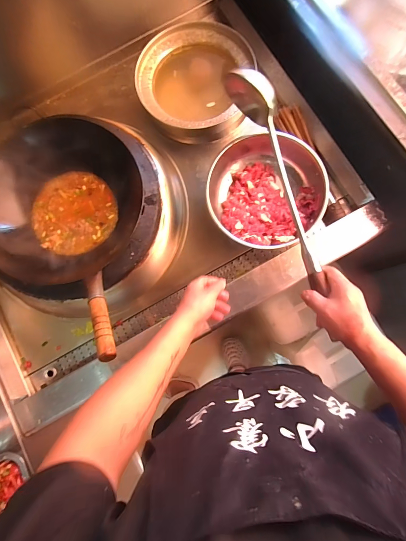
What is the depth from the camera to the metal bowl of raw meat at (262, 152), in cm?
74.0
